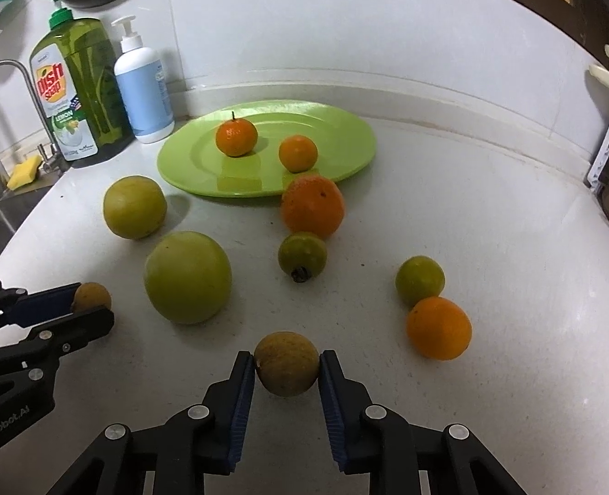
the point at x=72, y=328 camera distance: 10.2 centimetres.
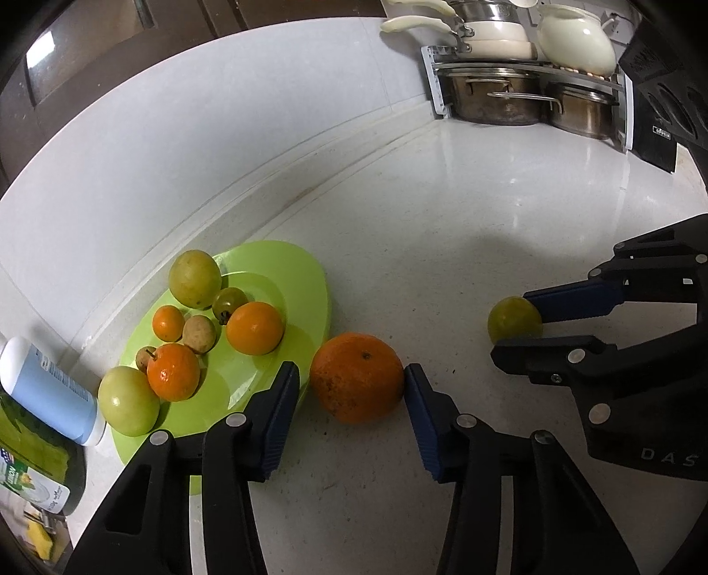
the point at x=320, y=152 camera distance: 32.2 centimetres.
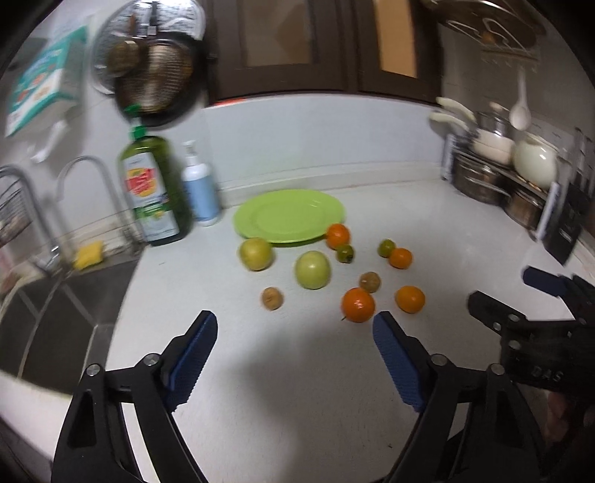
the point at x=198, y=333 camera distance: 8.9 centimetres.
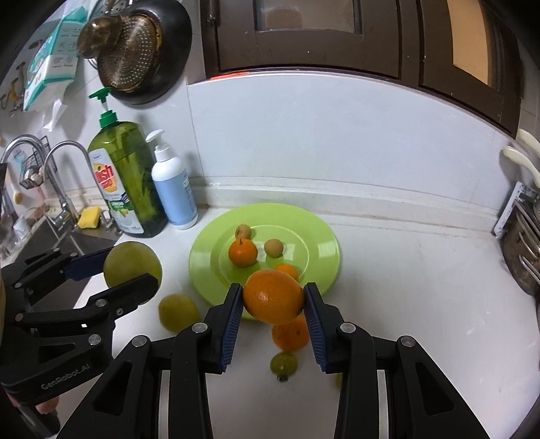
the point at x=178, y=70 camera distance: 23.4 centimetres.
